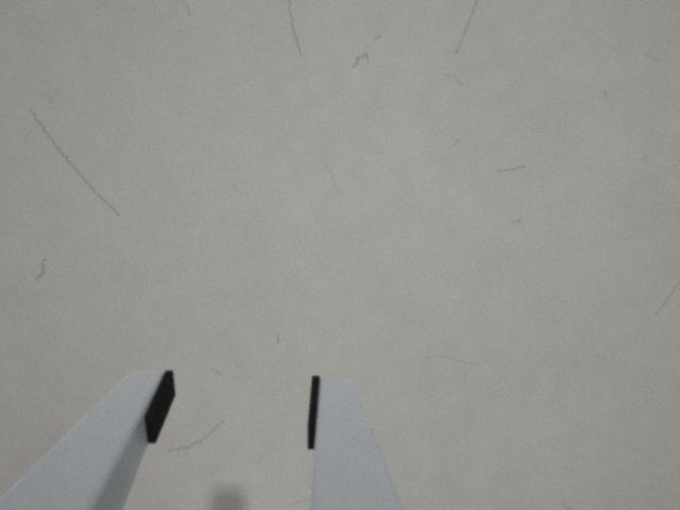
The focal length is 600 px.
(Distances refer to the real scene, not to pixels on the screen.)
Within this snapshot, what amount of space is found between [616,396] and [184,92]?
17.4 cm

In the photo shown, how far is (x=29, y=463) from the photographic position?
166 mm

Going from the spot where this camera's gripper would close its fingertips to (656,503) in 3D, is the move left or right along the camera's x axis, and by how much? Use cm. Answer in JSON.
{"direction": "right", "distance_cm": 13.3}

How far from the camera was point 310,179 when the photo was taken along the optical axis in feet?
0.585

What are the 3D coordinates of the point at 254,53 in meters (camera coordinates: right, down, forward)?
(-0.024, -0.057, 0.171)

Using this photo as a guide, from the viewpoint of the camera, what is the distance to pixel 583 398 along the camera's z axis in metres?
0.208

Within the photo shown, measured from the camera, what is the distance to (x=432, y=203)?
18.8 centimetres

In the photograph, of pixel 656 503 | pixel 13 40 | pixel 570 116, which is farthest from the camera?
pixel 656 503

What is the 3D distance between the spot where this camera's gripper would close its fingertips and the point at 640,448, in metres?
0.164

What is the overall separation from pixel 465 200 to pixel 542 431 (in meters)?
0.084

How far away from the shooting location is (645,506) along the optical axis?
218mm

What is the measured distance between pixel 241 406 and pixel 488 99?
12.1 centimetres

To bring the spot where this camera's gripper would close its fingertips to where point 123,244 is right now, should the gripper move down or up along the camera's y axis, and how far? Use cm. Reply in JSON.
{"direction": "up", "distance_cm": 2.8}

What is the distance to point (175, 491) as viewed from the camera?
0.580 ft

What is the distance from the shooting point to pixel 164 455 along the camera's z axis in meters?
0.175

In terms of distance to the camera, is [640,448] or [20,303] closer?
[20,303]

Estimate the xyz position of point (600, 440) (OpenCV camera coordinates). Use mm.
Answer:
(91, 65, 211)

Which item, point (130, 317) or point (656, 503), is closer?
point (130, 317)

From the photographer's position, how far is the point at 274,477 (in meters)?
0.184

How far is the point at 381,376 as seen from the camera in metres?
0.189

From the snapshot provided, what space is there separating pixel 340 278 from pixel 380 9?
0.266 feet

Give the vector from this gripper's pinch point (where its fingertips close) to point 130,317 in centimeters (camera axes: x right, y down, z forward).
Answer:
(-4.0, -0.8, 5.0)

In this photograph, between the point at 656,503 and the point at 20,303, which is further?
the point at 656,503

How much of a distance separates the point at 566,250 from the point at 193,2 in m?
0.138

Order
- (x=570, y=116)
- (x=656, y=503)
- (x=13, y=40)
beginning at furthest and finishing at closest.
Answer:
(x=656, y=503) → (x=570, y=116) → (x=13, y=40)

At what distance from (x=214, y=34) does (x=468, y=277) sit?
0.105m

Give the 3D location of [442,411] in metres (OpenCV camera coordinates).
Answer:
(0.033, 0.051, 0.195)
